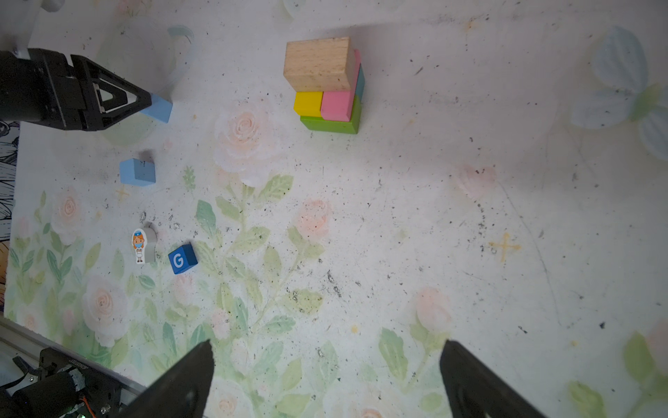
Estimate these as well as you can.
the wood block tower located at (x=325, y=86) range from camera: 9 in
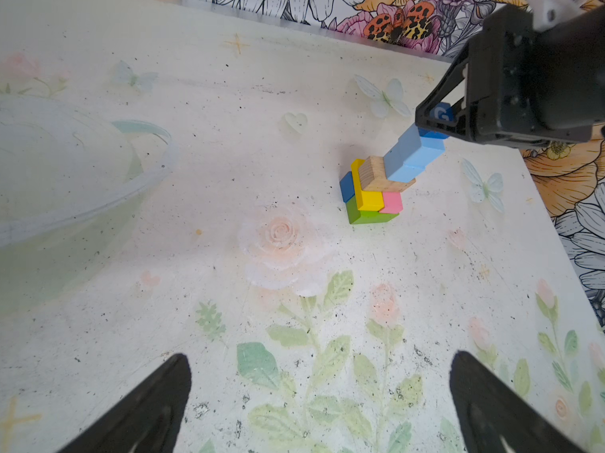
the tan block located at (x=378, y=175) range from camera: 12 in
